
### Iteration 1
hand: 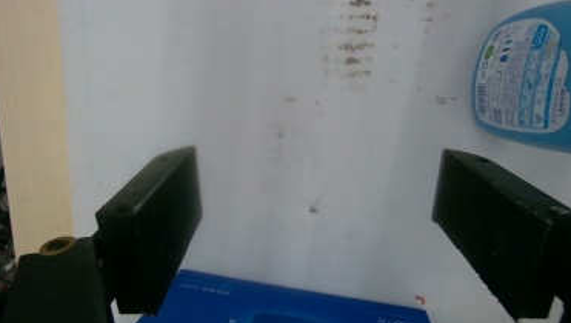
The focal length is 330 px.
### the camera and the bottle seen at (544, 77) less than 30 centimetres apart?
yes

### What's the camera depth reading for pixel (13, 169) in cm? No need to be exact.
approximately 36 centimetres

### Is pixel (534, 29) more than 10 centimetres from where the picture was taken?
yes

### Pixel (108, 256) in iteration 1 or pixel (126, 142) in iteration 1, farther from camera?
pixel (126, 142) in iteration 1


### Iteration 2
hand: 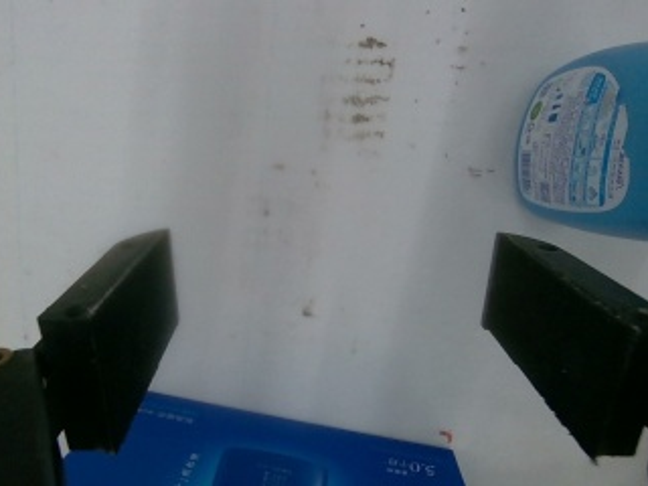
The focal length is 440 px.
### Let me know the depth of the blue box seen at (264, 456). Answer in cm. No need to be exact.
approximately 28 centimetres


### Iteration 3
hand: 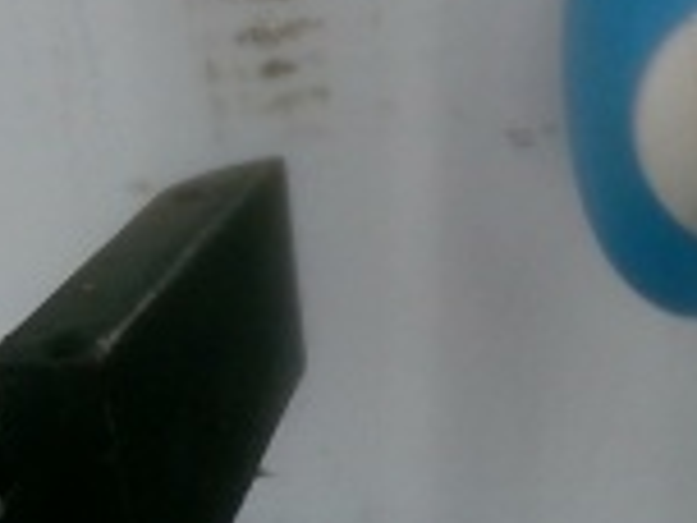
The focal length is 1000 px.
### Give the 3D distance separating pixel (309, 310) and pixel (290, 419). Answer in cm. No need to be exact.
approximately 4 centimetres

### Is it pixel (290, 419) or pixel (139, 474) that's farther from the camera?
pixel (290, 419)

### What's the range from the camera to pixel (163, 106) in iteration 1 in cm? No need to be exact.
approximately 30 centimetres

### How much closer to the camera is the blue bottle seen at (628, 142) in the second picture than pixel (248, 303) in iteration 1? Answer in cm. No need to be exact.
12 centimetres

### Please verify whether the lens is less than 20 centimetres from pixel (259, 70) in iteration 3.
no

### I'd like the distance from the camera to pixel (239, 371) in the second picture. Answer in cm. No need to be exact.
approximately 32 centimetres

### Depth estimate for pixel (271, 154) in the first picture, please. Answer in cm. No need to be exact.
approximately 30 centimetres

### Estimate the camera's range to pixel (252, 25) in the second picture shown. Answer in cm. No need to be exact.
approximately 27 centimetres

